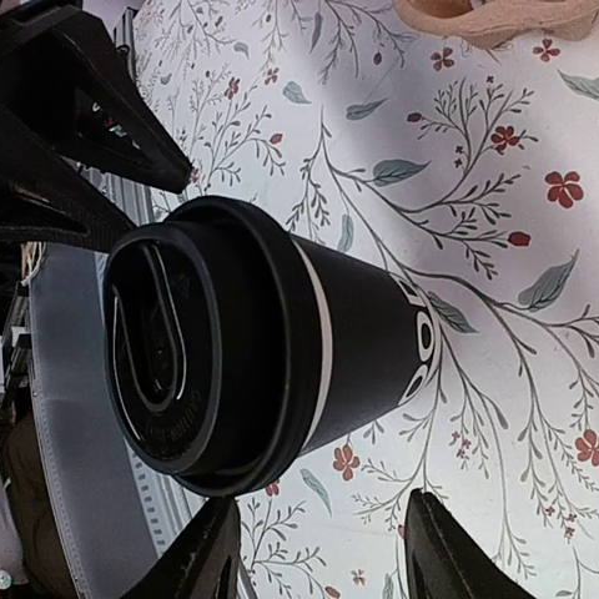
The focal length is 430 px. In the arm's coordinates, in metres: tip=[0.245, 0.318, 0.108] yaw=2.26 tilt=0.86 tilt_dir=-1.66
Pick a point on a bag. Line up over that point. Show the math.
Bag: at (484, 25)
Where the gripper would land: (468, 434)
Error right in the picture ≈ 0.040 m
Error up in the picture ≈ 0.152 m
Picture right, in the arm's axes = (cos(yaw), sin(yaw)) = (cos(2.26), sin(2.26)) = (-0.636, 0.772)
Picture up, in the arm's axes = (-sin(yaw), cos(yaw)) = (-0.772, -0.636)
Move = error right · picture right + error up · picture up = 0.040 · (-0.636, 0.772) + 0.152 · (-0.772, -0.636) = (-0.143, -0.066) m
New position = tip + move = (0.245, 0.318) + (-0.143, -0.066) = (0.102, 0.252) m
Distance to move = √((-0.143)² + (-0.066)²) = 0.157 m
Lined up before moving (within 0.02 m)? 0.157 ≥ 0.02, so no
